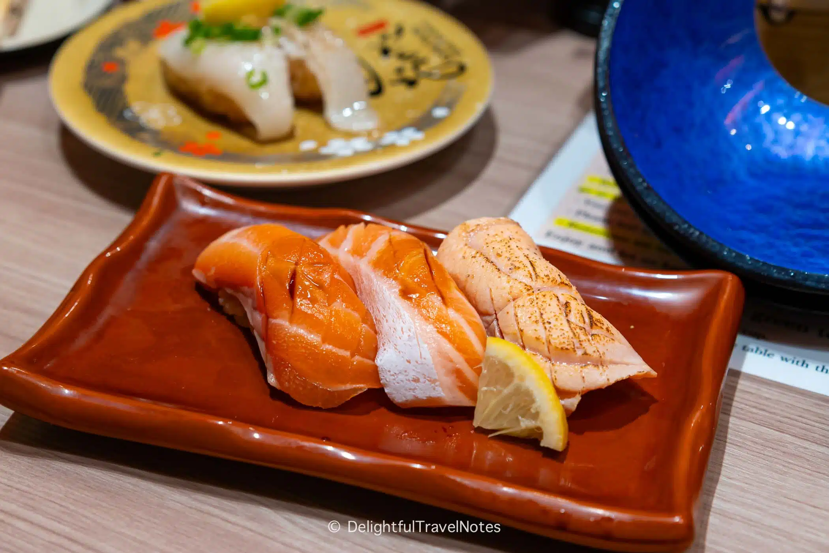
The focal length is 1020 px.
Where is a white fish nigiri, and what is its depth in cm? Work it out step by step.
Pixel: (235, 80)
Endpoints: (158, 46), (293, 109)
Span in pixels = √((293 - 158)² + (109 - 46)²) = 149 px
Actual span ≈ 5.8 cm
Depth = focal length · actual span / span in pixels = 1020 · 5.8 / 149 = 39.7 cm
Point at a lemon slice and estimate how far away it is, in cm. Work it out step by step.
Pixel: (518, 397)
Endpoints: (486, 338), (558, 450)
Span in pixels = √((558 - 486)² + (450 - 338)²) = 133 px
Actual span ≈ 3.6 cm
Depth = focal length · actual span / span in pixels = 1020 · 3.6 / 133 = 27.6 cm
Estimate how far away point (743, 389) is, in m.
0.32
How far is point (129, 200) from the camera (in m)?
0.39
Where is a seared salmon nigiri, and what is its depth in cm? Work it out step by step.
Pixel: (537, 308)
Endpoints: (454, 229), (615, 381)
Span in pixels = √((615 - 454)² + (381 - 229)²) = 221 px
Actual span ≈ 6.3 cm
Depth = focal length · actual span / span in pixels = 1020 · 6.3 / 221 = 29.1 cm
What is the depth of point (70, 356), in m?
0.29
